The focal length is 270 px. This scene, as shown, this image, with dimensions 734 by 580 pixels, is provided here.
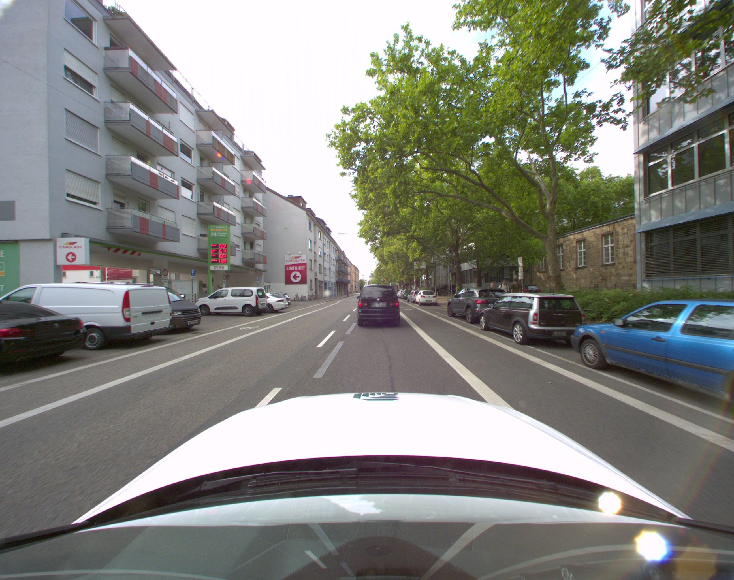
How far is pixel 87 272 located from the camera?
30.0m

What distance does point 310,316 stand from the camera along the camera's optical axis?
1613 centimetres

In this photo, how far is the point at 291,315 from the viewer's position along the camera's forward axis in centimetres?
1730

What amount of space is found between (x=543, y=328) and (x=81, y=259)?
18.5m

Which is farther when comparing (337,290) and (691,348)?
(337,290)

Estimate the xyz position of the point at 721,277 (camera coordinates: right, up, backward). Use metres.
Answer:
(13.10, 0.39, -10.30)

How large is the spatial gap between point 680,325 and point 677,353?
1488 millimetres

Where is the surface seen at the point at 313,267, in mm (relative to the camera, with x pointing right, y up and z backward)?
(-8857, 3121, -41797)

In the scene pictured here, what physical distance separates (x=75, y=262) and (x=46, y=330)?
9043 millimetres

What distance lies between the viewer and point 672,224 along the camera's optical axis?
11597mm

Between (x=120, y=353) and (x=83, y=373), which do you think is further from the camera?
(x=120, y=353)

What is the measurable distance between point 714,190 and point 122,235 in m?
27.8

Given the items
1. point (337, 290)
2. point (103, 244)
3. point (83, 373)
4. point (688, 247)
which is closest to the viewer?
point (83, 373)

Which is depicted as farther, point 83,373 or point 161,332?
point 161,332

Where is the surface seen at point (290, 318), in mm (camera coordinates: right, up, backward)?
(-4602, -1663, -15497)

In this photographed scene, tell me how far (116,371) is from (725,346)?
9809 millimetres

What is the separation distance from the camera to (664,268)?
40.2 ft

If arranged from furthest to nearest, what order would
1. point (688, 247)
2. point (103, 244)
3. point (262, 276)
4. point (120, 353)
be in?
point (262, 276) → point (103, 244) → point (688, 247) → point (120, 353)

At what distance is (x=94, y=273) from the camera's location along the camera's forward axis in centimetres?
3004

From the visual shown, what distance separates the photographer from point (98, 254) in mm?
16478

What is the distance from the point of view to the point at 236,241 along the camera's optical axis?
94.3 feet

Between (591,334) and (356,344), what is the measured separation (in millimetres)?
5252

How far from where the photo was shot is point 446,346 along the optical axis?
7248mm
